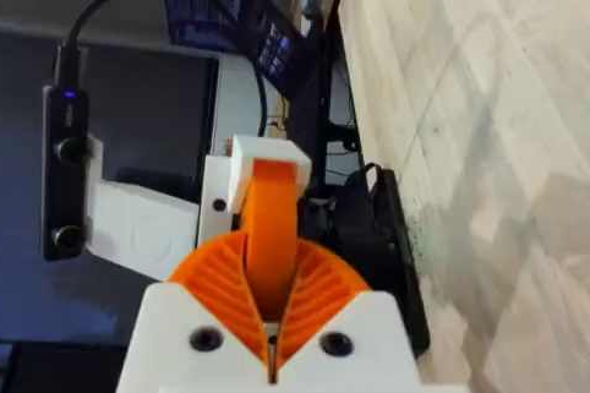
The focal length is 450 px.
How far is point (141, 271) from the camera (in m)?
0.311
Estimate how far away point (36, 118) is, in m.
2.591
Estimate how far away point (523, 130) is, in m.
0.283
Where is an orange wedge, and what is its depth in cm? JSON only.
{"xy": [269, 227], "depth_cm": 14.6}
